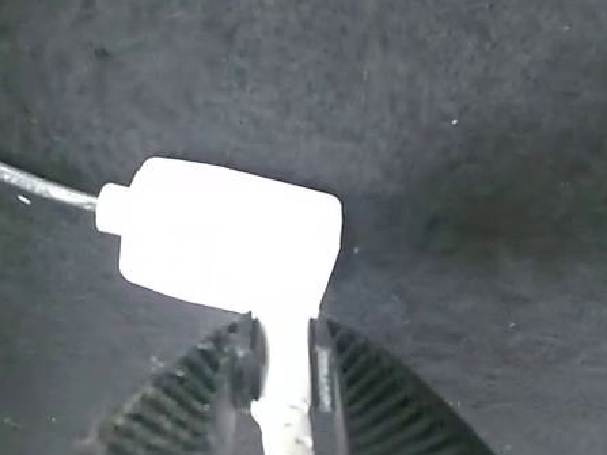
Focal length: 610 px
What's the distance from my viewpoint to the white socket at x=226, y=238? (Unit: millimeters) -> Approximately 141 millimeters
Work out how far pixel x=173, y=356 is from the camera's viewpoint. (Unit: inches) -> Approximately 7.3 inches
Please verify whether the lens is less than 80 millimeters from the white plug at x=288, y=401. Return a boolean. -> False
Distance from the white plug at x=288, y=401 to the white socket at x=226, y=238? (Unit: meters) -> Approximately 0.039 meters
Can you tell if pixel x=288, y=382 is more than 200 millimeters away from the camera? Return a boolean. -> False
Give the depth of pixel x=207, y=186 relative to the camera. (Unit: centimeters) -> Approximately 14.3 centimeters
